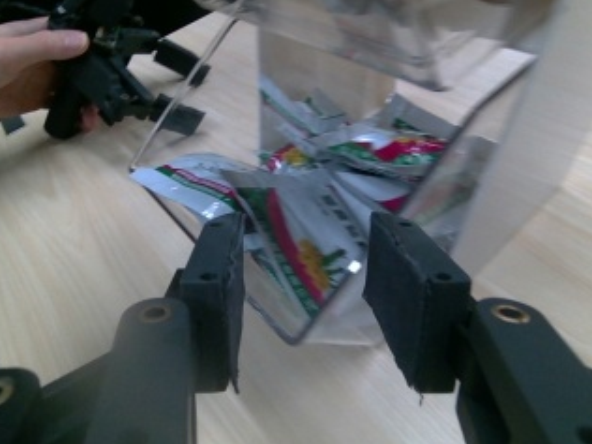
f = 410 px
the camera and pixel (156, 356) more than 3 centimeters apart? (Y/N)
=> Y.
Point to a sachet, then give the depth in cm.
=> (300, 250), 16.3 centimeters
